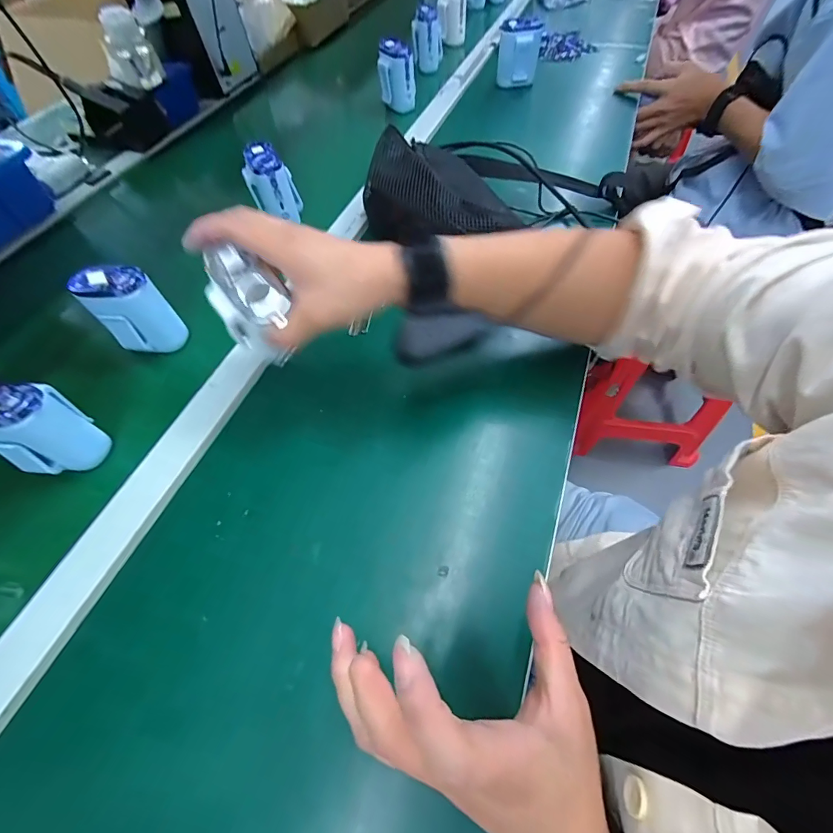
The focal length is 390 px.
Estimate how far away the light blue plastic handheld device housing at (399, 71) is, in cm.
67.1
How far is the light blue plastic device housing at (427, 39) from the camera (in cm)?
76.1
